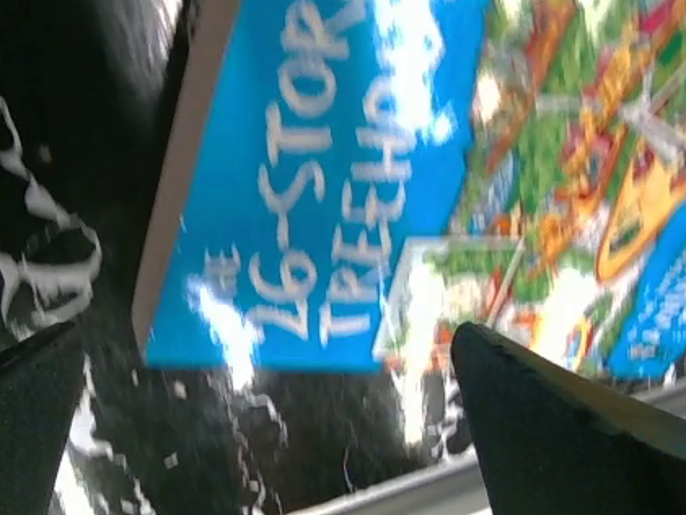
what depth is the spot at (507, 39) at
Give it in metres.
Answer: 0.142 m
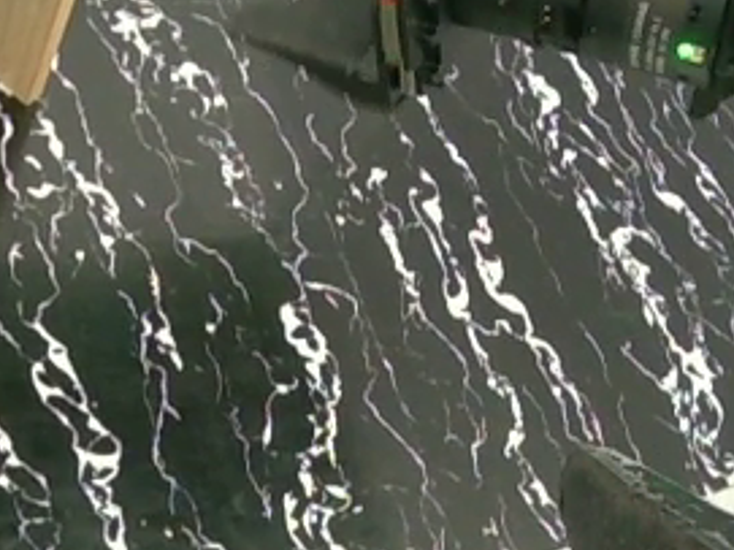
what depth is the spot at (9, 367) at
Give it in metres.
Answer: 0.573 m
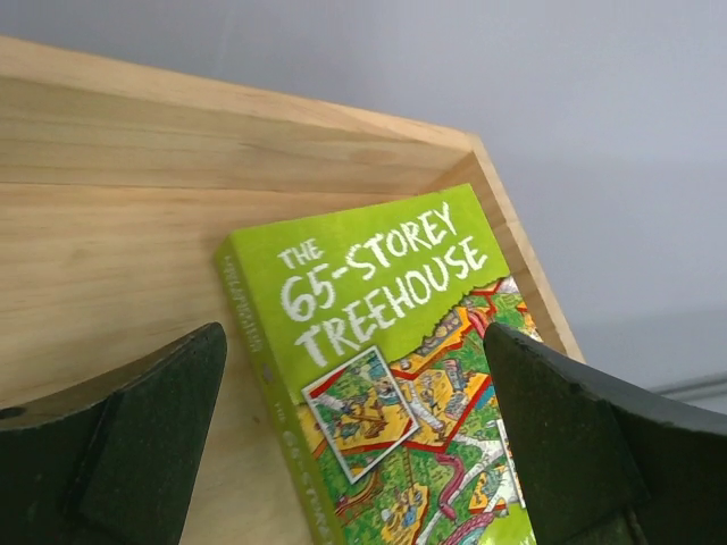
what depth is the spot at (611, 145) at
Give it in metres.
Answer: 0.443 m
